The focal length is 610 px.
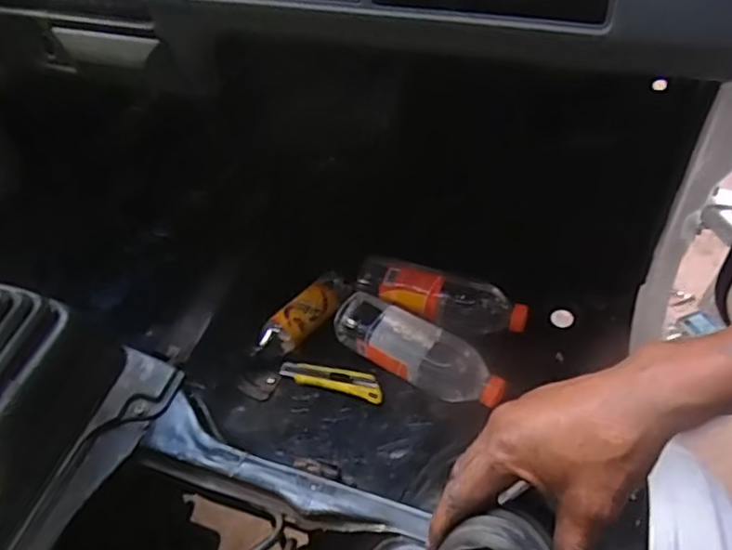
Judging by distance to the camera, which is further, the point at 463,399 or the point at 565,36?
the point at 463,399

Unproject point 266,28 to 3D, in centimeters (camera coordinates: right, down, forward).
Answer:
(-7.7, -19.1, 47.1)

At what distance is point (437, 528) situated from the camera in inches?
15.02

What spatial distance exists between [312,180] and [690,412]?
0.678 metres

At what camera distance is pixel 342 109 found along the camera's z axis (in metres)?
0.810

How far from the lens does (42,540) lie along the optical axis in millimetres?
544

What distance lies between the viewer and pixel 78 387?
0.573 meters

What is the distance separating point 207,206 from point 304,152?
196 millimetres

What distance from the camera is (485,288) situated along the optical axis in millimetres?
876

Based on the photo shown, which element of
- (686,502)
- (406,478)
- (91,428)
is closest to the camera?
(686,502)

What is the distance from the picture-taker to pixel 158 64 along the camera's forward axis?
53.8cm

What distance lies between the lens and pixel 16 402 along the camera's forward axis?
52.6cm

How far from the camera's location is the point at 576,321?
879mm

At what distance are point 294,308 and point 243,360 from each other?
0.331ft

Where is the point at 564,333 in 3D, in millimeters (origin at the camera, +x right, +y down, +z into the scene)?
(285, 83, 873)

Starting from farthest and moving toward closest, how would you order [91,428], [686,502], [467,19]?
[91,428]
[686,502]
[467,19]

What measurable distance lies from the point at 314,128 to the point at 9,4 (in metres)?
0.389

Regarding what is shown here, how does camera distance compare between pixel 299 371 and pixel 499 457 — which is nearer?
pixel 499 457

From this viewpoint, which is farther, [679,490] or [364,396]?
[364,396]

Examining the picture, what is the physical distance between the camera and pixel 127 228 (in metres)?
1.128

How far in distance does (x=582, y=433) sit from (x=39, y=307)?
1.536 ft

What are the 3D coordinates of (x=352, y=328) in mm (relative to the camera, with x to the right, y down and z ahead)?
(-19, 74, 846)

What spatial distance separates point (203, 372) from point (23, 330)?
1.071ft
